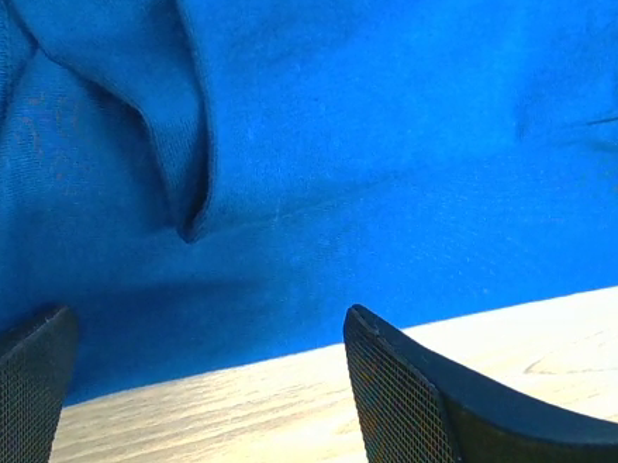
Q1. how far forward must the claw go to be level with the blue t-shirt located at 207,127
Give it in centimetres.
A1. 1.9 cm

